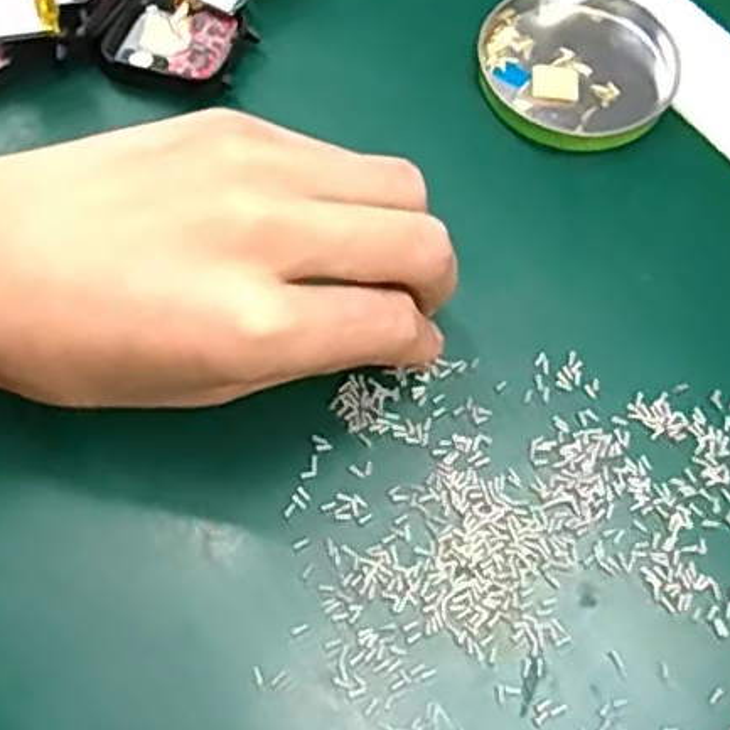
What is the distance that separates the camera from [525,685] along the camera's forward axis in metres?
0.252

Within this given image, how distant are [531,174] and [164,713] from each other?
7.61 inches

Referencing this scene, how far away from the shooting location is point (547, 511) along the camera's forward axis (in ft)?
0.891

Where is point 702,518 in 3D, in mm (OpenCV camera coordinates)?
(91, 41, 271)

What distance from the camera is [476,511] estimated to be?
0.889 ft

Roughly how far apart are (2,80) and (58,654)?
0.183m

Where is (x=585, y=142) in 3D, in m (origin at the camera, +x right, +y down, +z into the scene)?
(0.073, -0.073, 0.327)

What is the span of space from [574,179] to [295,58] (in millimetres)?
102

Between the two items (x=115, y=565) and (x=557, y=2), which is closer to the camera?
(x=115, y=565)

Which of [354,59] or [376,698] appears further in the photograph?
[354,59]

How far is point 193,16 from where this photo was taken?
1.104ft

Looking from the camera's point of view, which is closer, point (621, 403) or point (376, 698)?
point (376, 698)

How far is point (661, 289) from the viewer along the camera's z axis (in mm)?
303

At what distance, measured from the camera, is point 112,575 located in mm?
264

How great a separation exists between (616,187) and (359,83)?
9.2 centimetres

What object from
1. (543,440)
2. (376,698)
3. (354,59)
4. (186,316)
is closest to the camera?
(186,316)

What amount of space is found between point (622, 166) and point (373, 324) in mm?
130

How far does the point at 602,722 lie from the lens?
0.814ft

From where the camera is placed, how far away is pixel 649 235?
0.311m

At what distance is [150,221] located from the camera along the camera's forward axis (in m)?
0.224

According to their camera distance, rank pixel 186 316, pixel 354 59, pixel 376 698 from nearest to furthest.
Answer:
pixel 186 316 < pixel 376 698 < pixel 354 59

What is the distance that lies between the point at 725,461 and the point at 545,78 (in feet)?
0.467

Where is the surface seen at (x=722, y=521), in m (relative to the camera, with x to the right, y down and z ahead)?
(0.097, 0.042, 0.271)
